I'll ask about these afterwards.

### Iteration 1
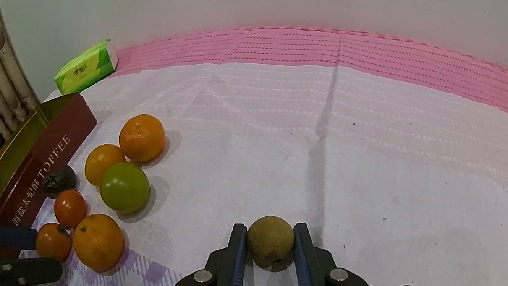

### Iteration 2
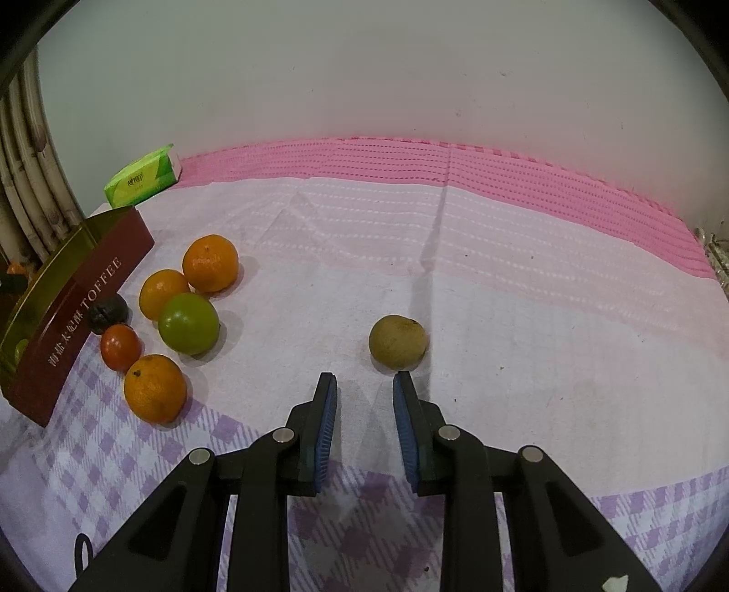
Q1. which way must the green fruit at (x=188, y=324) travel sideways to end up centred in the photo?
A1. right

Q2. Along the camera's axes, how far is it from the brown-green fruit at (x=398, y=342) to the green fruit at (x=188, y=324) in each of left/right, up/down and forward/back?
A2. 106 mm left, 7 mm up, 4 mm forward

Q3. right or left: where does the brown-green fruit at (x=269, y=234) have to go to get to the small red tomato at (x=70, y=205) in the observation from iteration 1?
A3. left

